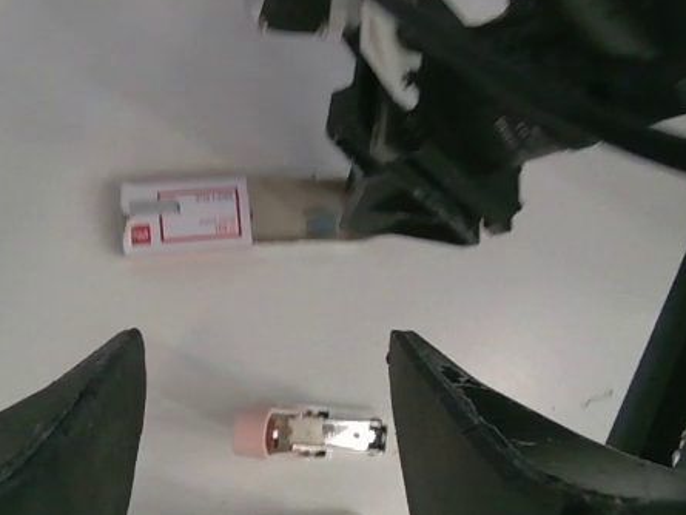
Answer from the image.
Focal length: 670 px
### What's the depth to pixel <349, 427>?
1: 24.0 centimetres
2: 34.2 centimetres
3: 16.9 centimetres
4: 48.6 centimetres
2

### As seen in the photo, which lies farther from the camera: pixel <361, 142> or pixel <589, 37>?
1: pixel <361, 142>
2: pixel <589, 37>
1

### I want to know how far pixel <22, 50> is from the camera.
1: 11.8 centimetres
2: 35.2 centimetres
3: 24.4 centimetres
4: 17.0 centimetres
2

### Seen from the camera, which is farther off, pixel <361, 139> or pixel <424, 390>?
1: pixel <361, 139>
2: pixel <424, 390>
1

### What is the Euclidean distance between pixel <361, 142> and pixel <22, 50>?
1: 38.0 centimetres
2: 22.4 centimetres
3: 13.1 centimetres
2

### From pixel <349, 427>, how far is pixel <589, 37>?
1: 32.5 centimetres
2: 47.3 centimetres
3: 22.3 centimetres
3

